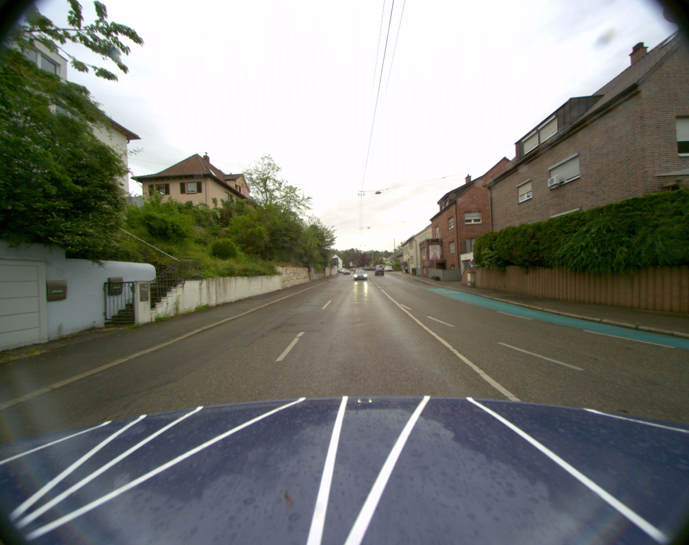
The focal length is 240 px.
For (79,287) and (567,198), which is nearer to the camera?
(79,287)

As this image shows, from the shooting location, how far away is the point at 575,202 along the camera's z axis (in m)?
12.8

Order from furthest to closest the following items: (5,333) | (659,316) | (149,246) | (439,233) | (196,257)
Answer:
(439,233) > (196,257) > (149,246) > (659,316) > (5,333)

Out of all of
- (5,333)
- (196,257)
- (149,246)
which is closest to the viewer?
(5,333)

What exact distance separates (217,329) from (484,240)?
52.6 ft

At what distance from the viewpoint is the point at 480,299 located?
13.7 m

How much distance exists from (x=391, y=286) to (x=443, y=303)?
10.6 m

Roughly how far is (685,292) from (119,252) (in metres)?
19.2

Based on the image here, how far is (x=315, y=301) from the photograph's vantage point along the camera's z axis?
14.2m

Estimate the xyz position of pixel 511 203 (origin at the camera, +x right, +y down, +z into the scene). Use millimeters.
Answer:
(12232, -5242, 17864)

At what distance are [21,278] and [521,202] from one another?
23556 millimetres

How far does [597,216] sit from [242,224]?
772 inches

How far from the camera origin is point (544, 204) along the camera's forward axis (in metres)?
14.8

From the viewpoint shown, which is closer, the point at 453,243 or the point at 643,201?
the point at 643,201

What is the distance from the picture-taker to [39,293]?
6.28m

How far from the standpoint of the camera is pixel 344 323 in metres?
7.93

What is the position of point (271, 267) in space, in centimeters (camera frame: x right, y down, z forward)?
(-599, -63, 1952)

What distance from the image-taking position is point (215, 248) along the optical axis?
50.0ft

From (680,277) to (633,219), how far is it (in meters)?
2.24

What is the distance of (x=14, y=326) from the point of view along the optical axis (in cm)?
579

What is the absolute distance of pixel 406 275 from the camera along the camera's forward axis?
39.8 m

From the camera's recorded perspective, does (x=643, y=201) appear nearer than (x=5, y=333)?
No

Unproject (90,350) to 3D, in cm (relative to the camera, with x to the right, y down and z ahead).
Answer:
(-626, 184, 594)
